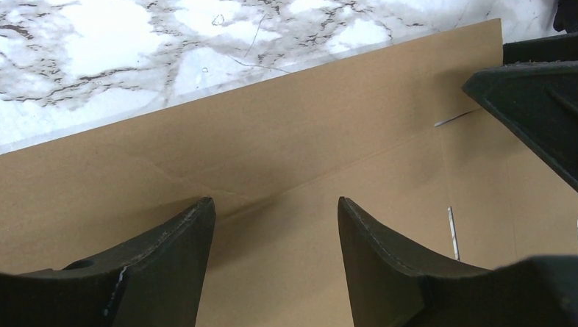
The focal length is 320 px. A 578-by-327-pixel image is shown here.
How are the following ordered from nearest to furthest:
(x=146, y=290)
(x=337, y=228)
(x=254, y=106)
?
(x=146, y=290) < (x=254, y=106) < (x=337, y=228)

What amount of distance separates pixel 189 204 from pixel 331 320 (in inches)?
4.49

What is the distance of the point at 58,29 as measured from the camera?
12.3 centimetres

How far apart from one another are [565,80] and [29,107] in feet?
0.750

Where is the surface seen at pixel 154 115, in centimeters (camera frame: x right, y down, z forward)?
(-5.9, -2.1, 14.1)

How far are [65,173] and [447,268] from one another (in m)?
0.141

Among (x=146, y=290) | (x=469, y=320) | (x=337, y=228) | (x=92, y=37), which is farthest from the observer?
(x=337, y=228)

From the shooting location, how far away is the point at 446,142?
0.221 meters

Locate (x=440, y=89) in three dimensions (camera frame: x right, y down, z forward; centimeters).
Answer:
(10.1, -4.9, 21.1)

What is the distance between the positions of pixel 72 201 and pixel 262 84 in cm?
9.9

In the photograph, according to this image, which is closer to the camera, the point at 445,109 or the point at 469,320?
the point at 469,320

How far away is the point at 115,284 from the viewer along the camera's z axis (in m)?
0.063

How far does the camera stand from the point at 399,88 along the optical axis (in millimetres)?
198

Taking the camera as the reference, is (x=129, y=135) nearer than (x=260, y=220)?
Yes

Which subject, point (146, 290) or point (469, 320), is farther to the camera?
point (146, 290)

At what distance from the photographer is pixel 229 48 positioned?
5.98 inches

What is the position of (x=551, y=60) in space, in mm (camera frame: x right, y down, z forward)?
(175, -69, 209)

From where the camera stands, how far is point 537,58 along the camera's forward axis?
8.41 inches

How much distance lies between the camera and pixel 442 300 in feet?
0.164

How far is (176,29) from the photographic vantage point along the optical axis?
14.1cm

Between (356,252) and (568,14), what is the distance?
10.97 inches

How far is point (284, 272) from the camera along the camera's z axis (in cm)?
17.7

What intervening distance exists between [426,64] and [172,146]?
0.533 ft
